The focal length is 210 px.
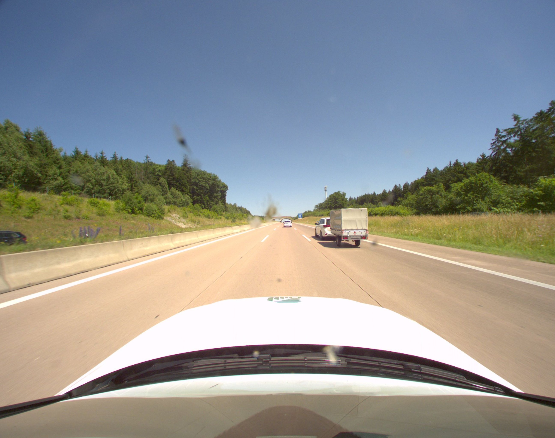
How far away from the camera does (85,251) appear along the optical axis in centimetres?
671

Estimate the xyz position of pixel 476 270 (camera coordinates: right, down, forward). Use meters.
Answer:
(5.47, 1.47, 5.81)

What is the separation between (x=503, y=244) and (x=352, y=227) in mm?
7944

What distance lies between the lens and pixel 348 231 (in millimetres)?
9552

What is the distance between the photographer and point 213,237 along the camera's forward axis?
18.2 meters

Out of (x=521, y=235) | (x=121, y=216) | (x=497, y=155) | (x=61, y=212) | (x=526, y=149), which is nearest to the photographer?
(x=521, y=235)

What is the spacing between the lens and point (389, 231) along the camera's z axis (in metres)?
21.7

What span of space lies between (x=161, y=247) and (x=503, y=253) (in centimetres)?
1539

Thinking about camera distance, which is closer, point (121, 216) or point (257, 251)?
point (257, 251)

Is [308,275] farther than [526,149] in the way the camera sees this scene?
No

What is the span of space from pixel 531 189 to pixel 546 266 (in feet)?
74.5

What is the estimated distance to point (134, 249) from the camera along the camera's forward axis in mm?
8873

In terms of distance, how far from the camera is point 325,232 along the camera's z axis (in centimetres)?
1385

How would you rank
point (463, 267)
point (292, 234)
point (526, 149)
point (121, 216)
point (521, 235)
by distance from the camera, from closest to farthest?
point (463, 267)
point (521, 235)
point (292, 234)
point (121, 216)
point (526, 149)

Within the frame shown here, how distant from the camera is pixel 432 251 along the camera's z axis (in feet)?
30.4

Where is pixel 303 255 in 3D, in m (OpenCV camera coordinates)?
(0.95, 1.56, 8.83)

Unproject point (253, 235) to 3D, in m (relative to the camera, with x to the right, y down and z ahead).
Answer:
(-2.89, 1.77, 21.42)

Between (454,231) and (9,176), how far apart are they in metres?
61.3

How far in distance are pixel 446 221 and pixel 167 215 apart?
2730 inches

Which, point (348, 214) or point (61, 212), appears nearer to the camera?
point (348, 214)

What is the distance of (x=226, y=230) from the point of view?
22.8 metres

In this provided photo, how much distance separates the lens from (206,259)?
8.19 m

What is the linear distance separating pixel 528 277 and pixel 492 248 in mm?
5450
